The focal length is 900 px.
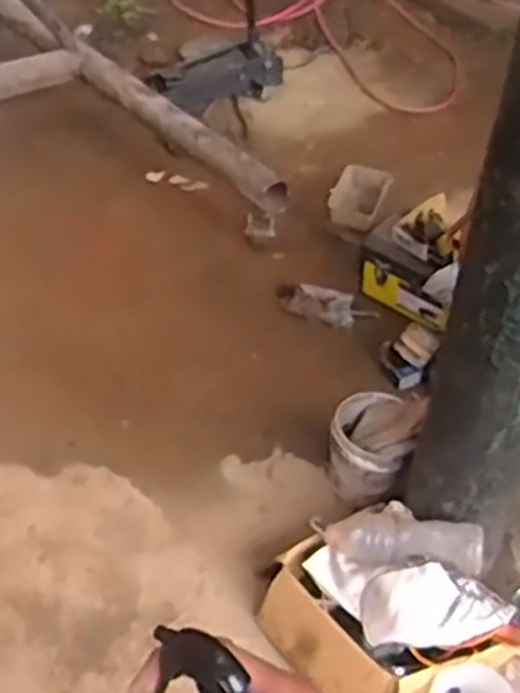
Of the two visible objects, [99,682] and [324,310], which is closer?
[99,682]

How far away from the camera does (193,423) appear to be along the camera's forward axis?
7.640 ft

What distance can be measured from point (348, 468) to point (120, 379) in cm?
69.5

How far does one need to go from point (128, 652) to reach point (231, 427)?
70.7cm

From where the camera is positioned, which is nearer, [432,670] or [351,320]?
[432,670]

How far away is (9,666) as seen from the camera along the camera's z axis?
1751 millimetres

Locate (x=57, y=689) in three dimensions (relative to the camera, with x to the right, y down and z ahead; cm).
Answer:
(-36.2, 61.5, 171.6)

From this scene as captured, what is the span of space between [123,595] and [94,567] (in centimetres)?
9.6

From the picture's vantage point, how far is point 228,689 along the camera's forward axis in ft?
1.29

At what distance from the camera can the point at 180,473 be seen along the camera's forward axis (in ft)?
7.48

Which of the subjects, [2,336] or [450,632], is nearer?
[450,632]

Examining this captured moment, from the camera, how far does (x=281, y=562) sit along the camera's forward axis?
1.80 meters

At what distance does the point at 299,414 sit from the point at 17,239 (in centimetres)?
101.9

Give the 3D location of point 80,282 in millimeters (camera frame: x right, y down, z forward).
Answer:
(-524, -192, 2669)

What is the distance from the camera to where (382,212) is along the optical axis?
2.91 m

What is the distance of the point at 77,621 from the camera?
6.073 ft

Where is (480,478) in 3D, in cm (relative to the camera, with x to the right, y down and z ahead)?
(40.4, 24.0, 165.2)

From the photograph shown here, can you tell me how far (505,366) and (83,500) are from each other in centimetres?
107.4

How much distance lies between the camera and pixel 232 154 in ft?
9.25

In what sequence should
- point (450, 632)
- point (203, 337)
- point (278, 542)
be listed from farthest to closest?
point (203, 337), point (278, 542), point (450, 632)

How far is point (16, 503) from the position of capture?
2.15 metres

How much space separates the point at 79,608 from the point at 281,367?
822 millimetres

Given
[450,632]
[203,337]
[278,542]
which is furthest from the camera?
[203,337]
